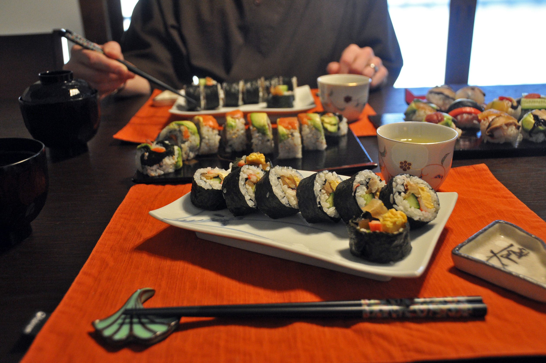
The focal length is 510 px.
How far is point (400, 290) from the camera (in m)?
0.33
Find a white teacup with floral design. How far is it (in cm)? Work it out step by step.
Location: (416, 150)
Edge pixels: (378, 145), (452, 155)
Apparent size = √((452 − 378)² + (155 − 145)²) = 75 px
Actual size ≈ 6.7 cm
Distance = focal length × actual size ÷ apparent size = 510 × 6.7 ÷ 75 = 45.6 cm
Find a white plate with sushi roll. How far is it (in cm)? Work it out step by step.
Location: (304, 238)
Edge pixels: (149, 212), (433, 249)
Apparent size = √((433 − 149)² + (249 − 212)²) = 286 px
Actual size ≈ 20.8 cm
Distance = focal length × actual size ÷ apparent size = 510 × 20.8 ÷ 286 = 37.1 cm
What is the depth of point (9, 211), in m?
0.36
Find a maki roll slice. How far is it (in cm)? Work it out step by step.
Location: (379, 234)
Edge pixels: (347, 226), (410, 243)
Apparent size = √((410 − 347)² + (243 − 226)²) = 65 px
Actual size ≈ 4.3 cm
Distance = focal length × actual size ÷ apparent size = 510 × 4.3 ÷ 65 = 33.7 cm
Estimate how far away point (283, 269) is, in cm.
35.7
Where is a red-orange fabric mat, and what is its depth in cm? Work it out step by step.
Location: (161, 118)
Edge pixels: (113, 135), (373, 114)
Apparent size = √((373 − 113)² + (135 − 114)²) = 261 px
Actual size ≈ 34.1 cm
Distance = focal length × actual size ÷ apparent size = 510 × 34.1 ÷ 261 = 66.6 cm
